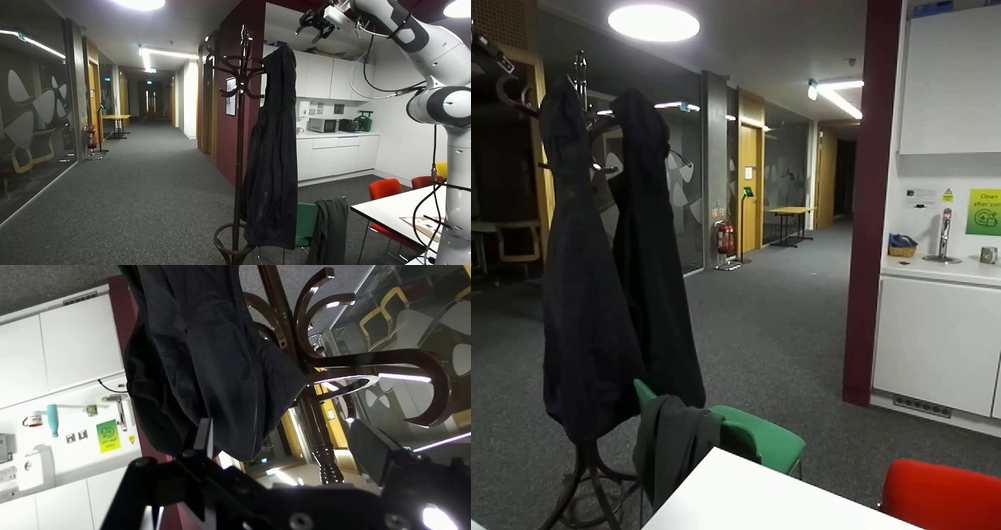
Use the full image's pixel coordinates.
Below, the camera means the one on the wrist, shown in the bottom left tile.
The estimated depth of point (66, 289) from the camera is 212.4 cm.
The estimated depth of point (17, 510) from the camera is 207.6 cm.
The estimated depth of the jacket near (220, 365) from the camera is 27.3 cm.
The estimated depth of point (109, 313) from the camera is 207.2 cm.
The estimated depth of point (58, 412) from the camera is 225.1 cm.
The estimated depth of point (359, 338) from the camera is 401.5 cm.
